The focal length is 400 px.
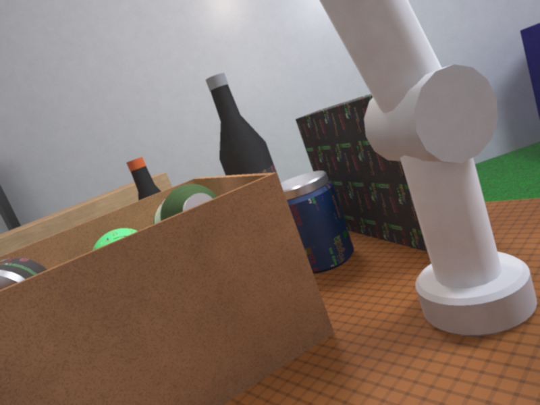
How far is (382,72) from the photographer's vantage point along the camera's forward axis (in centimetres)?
29.7

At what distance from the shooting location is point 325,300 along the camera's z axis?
0.472 metres

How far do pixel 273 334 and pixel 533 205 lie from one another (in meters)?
0.383

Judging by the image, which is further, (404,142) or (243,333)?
(243,333)

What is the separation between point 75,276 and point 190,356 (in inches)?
4.49

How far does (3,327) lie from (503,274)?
0.382 m

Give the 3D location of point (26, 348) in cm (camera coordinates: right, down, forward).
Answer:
(-17.5, 10.5, 29.2)

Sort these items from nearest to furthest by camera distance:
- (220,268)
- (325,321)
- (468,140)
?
(468,140) → (220,268) → (325,321)

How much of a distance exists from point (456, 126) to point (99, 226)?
0.485 m

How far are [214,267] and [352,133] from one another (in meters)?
0.293

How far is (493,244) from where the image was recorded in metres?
0.328

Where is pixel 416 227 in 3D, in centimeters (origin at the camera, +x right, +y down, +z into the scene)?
(18.0, 3.0, 49.6)

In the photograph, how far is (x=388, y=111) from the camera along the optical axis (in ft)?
1.030

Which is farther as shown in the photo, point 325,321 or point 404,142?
point 325,321

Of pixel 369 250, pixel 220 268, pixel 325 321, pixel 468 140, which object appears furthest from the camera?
pixel 369 250

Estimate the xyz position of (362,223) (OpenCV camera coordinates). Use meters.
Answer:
(0.141, 0.033, 0.619)

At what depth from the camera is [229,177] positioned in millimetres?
475

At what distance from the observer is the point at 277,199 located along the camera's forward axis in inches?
14.51

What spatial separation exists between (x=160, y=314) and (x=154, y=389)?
62 mm

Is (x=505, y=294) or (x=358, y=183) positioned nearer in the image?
(x=505, y=294)

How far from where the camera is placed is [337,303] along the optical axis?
0.455 meters

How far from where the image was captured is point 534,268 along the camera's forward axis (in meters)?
0.386

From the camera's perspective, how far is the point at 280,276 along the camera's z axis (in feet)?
1.225
